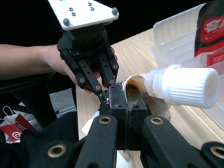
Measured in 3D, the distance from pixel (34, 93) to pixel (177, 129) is 0.364m.
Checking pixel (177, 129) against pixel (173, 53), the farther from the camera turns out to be pixel (173, 53).
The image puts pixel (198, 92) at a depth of 0.076m.
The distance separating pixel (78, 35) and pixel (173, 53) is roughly 0.175m.
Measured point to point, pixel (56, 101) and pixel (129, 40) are 1.159m apart.
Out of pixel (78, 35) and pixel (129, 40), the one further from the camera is pixel (129, 40).
